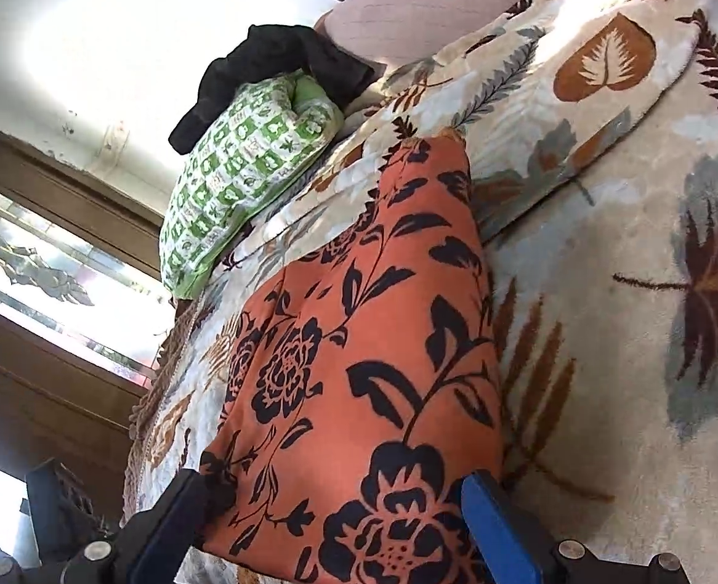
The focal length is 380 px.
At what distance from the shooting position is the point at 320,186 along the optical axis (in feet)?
1.673

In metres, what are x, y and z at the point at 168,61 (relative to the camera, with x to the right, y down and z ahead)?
(-0.514, -0.700, 0.848)

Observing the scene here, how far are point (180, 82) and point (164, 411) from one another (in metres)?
0.921

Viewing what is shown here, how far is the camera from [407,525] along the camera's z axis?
0.382ft

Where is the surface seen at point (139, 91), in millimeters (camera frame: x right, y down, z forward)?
(-650, -671, 922)

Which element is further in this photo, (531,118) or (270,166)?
(270,166)

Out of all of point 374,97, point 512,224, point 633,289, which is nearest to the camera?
point 633,289

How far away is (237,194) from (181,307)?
0.363m

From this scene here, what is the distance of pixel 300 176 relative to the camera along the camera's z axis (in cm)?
65.5

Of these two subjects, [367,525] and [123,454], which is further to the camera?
[123,454]

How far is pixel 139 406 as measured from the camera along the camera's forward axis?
0.659 meters

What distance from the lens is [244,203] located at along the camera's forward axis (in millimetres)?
651

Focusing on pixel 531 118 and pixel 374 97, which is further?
pixel 374 97

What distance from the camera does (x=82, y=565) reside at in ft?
0.160

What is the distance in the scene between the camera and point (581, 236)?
7.66 inches

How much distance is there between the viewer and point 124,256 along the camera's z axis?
1.108 meters

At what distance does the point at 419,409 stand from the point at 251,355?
18.8 centimetres

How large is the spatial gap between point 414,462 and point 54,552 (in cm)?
22.9

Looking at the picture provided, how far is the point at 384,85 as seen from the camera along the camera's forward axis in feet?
1.886

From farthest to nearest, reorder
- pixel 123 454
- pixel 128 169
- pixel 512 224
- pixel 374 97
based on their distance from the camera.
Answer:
1. pixel 128 169
2. pixel 123 454
3. pixel 374 97
4. pixel 512 224

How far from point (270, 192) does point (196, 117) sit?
0.256 meters

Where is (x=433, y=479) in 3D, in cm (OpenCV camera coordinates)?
(2.8, 6.6, 12.2)

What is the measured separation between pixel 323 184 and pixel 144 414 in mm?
554
